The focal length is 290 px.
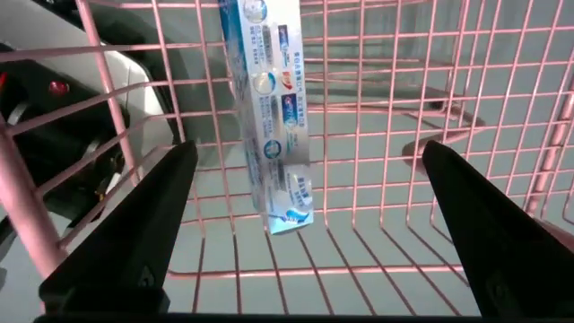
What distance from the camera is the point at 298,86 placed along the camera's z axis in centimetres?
16.5

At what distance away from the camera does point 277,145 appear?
0.574 feet

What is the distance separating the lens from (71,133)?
1.990 ft

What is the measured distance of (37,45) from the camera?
53.5cm

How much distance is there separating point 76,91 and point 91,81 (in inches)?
1.46

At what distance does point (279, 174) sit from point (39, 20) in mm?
598

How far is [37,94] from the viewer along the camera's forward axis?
1.866 ft

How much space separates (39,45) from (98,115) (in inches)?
5.86

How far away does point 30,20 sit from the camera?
0.52 m

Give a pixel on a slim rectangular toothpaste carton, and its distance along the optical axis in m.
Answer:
(273, 117), 0.168 m

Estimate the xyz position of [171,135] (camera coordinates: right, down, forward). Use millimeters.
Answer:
(-239, -59, 632)

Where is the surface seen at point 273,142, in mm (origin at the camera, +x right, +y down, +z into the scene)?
(-6, -12, 173)

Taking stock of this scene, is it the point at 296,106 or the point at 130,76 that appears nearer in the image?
the point at 296,106

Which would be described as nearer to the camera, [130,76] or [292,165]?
[292,165]

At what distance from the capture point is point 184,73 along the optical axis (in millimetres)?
797

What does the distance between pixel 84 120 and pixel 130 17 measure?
0.31 meters

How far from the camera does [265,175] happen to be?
180mm
